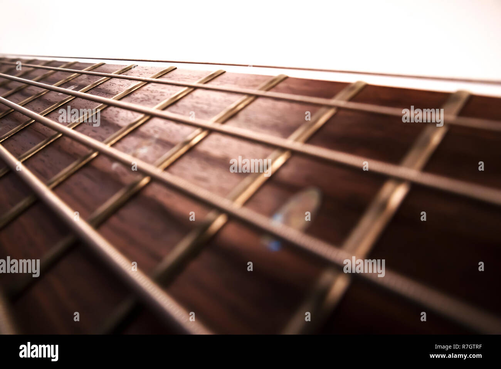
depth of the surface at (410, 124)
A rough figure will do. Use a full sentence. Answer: In this image, the depth of the surface at (410, 124) is roughly 0.04 m.
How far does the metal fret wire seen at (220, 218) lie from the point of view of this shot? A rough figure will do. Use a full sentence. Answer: The metal fret wire seen at (220, 218) sits 0.04 m from the camera.
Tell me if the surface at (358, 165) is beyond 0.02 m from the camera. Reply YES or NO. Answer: YES
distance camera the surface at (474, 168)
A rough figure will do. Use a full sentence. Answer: The surface at (474, 168) has a depth from the camera of 0.04 m.
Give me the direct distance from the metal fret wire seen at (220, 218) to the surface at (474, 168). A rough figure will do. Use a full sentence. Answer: A straight line from the metal fret wire seen at (220, 218) to the surface at (474, 168) would be 0.03 m long.
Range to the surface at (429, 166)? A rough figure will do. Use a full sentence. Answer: Relative to the camera, the surface at (429, 166) sits at a depth of 0.04 m.
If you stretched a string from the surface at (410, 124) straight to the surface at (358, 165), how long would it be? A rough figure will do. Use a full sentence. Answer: The surface at (410, 124) and the surface at (358, 165) sit about 0.01 m from each other.
